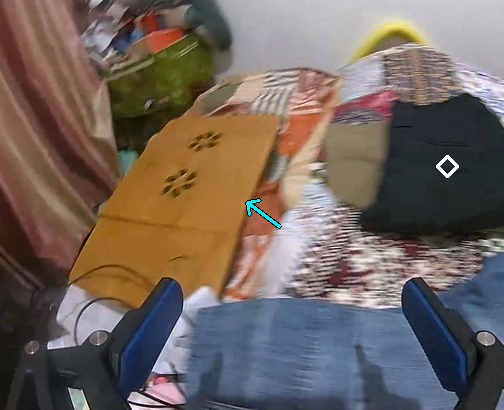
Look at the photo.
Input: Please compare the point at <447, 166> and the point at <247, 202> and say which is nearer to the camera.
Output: The point at <447, 166>
